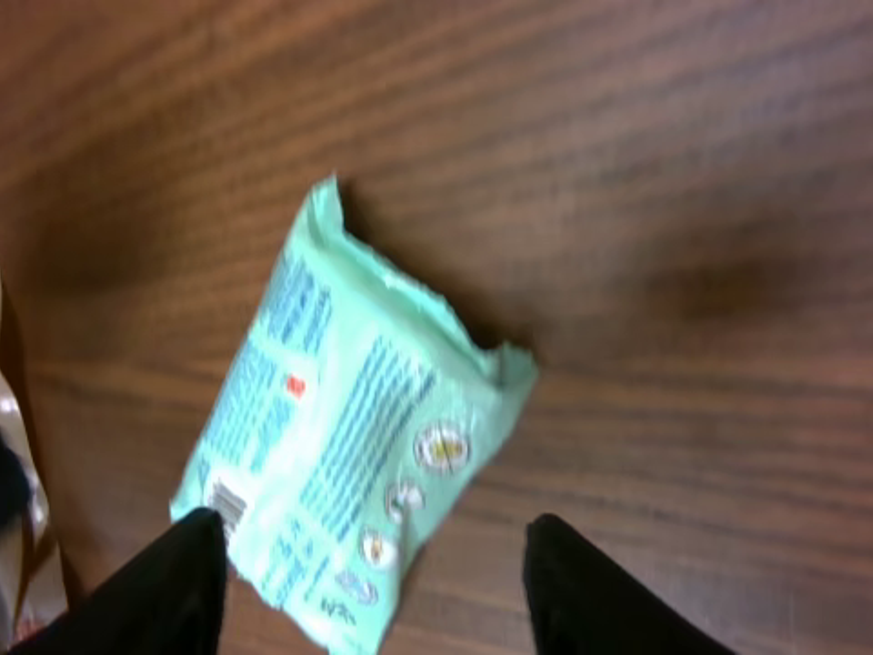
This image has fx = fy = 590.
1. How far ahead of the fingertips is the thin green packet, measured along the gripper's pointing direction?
roughly 4.9 centimeters
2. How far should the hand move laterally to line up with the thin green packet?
left 0.3 centimeters
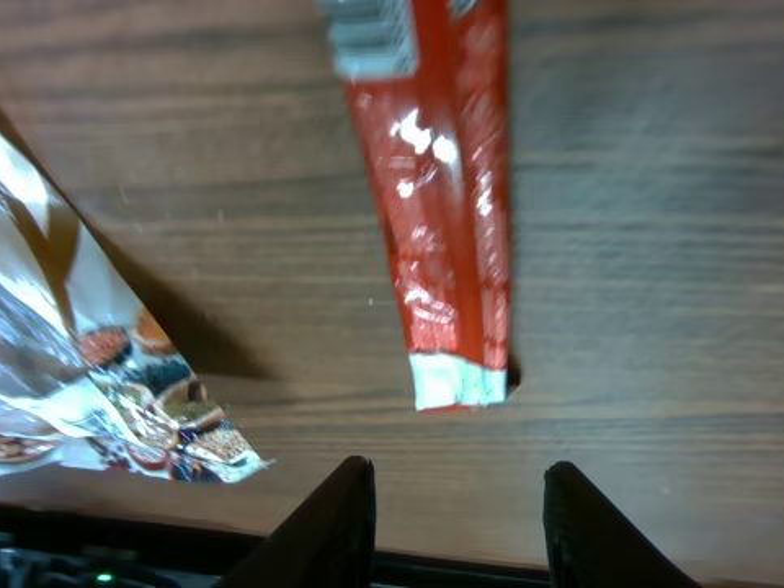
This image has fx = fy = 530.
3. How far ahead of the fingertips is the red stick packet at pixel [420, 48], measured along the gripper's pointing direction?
roughly 3.2 centimeters
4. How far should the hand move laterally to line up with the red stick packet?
left 0.8 centimeters
